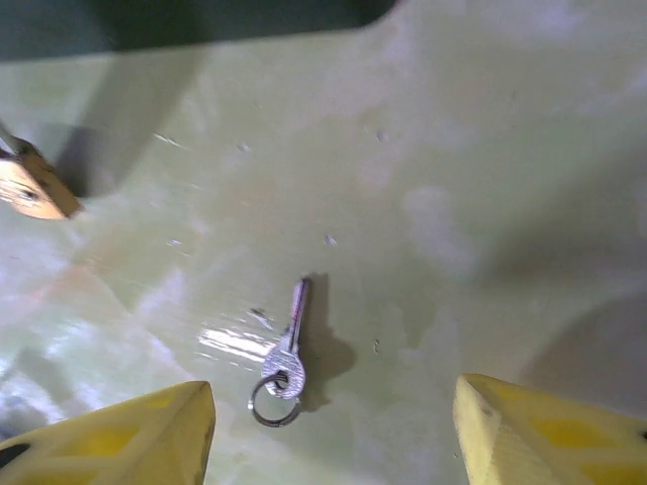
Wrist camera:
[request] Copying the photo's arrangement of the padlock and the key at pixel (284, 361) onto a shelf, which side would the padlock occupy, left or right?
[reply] left
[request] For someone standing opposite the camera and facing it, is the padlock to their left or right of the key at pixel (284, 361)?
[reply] right
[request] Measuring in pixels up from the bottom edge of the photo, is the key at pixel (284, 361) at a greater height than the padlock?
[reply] no
